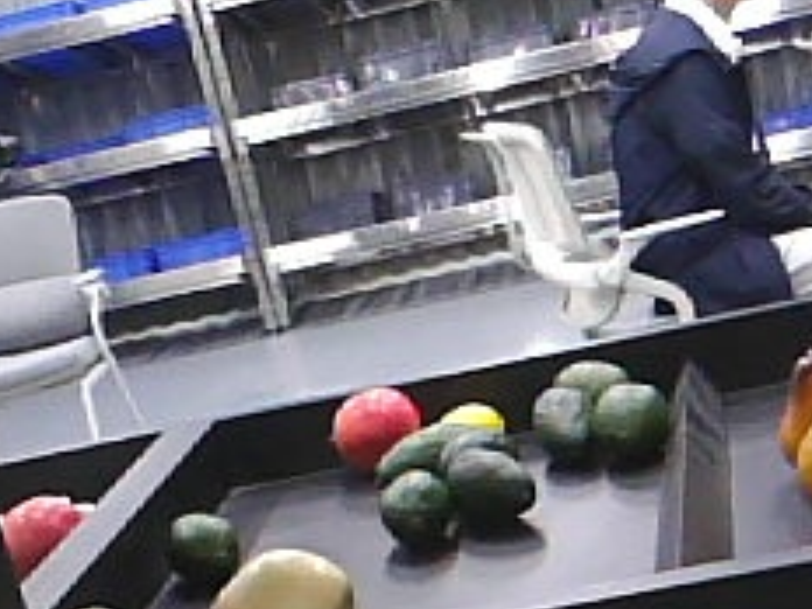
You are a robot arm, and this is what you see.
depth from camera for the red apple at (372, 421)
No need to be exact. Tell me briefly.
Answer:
Maybe 153 cm.
